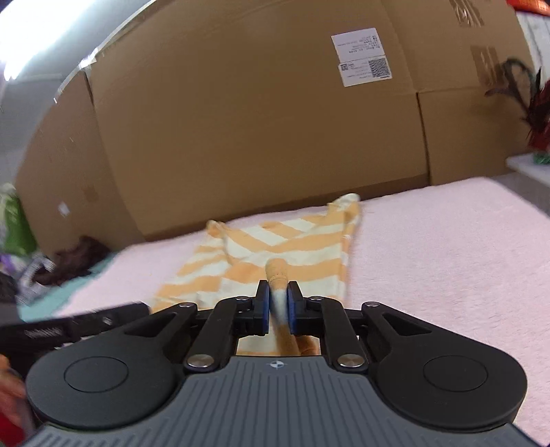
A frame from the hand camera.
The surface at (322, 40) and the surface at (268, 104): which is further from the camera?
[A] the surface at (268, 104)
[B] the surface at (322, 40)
A
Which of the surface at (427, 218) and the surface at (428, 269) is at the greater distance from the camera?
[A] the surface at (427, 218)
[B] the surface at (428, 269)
A
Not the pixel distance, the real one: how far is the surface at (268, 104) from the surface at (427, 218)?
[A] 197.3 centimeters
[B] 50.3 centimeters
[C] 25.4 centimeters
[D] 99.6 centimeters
C
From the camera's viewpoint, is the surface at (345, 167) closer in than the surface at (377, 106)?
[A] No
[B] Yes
A
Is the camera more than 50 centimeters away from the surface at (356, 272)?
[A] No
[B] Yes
A
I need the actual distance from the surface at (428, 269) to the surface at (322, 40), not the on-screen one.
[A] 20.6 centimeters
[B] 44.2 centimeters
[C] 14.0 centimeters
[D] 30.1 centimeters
D
